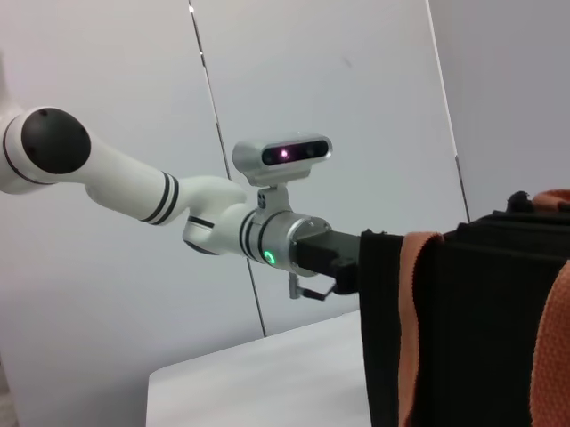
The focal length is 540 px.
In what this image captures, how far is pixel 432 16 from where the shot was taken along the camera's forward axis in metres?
0.983

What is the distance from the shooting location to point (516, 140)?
0.869 m

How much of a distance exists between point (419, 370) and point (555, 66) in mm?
622

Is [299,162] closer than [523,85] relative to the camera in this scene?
Yes

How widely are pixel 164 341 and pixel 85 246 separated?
200mm

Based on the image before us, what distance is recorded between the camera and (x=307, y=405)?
60.4cm

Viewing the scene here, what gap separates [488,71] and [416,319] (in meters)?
0.700

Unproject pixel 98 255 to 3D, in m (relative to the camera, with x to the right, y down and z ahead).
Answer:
(-0.309, 0.066, 0.870)

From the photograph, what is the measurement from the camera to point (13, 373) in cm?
84.7

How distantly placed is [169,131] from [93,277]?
0.265 m

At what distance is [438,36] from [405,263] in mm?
780

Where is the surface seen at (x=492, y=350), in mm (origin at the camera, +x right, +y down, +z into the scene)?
(100, 68, 271)

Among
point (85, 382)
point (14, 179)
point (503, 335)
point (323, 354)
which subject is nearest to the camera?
point (503, 335)

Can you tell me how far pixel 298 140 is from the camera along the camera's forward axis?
0.538m

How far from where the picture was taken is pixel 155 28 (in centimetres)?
88.4

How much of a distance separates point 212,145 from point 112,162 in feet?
1.253

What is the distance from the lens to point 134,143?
0.880 meters

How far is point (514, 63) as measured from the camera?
83.7 cm

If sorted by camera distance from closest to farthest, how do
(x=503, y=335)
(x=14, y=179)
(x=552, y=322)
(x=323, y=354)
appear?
1. (x=552, y=322)
2. (x=503, y=335)
3. (x=14, y=179)
4. (x=323, y=354)

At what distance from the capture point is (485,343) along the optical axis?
0.899 ft

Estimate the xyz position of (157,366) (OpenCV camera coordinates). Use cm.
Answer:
(-22.0, 24.9, 89.2)

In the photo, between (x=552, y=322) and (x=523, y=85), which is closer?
(x=552, y=322)

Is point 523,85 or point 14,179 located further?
point 523,85
